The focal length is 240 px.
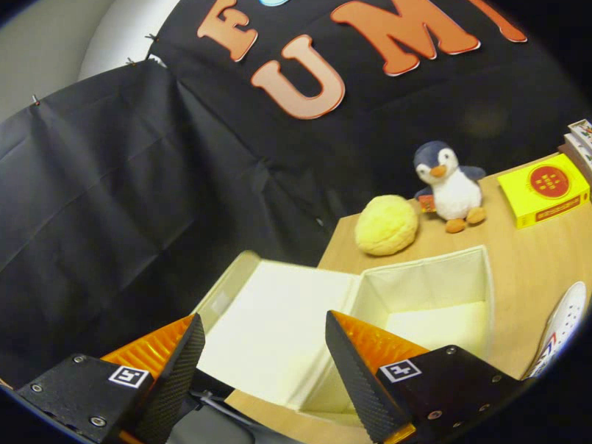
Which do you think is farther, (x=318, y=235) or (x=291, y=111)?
(x=318, y=235)

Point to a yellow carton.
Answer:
(543,193)

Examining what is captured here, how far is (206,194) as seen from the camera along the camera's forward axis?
848 mm

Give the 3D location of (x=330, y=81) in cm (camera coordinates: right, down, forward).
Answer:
(12.6, -49.6, 63.0)

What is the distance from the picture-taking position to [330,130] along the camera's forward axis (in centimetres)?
77.6

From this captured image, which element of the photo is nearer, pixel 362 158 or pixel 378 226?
pixel 378 226

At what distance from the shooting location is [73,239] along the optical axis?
1.669ft

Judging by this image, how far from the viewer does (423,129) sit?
61.3 cm

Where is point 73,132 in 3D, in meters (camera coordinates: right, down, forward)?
(-0.773, -0.371, 0.519)

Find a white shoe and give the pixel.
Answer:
[562,327]

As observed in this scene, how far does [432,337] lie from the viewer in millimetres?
302

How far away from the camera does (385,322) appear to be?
374 mm

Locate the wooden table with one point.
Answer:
[532, 267]

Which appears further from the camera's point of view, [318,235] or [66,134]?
[318,235]

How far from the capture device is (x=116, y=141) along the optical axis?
640 millimetres

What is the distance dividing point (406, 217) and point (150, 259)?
0.758 m

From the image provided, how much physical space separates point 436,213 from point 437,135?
279 mm

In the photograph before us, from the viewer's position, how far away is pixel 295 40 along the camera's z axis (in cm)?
54.6

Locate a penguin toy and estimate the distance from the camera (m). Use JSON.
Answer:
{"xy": [449, 187], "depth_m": 0.448}

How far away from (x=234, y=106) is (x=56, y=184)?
759 mm

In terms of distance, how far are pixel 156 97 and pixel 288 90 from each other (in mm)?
555

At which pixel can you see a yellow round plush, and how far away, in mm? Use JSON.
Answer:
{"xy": [387, 226], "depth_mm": 512}

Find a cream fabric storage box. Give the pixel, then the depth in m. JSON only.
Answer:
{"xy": [429, 278], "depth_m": 0.297}
